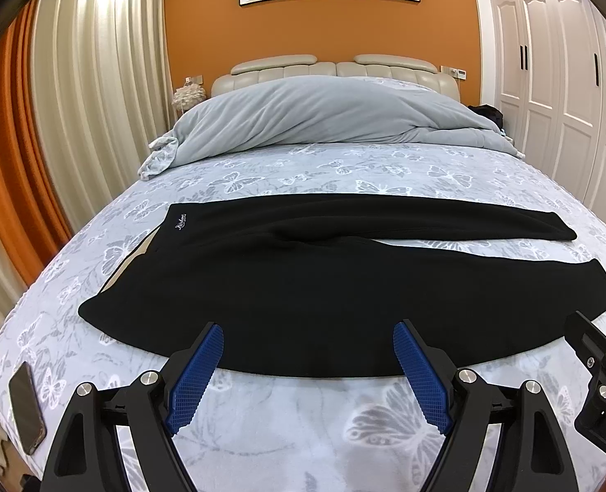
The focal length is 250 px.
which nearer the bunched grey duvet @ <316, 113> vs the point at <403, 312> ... the point at <403, 312>
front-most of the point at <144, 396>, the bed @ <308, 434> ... the point at <144, 396>
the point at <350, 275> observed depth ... 30.7 centimeters
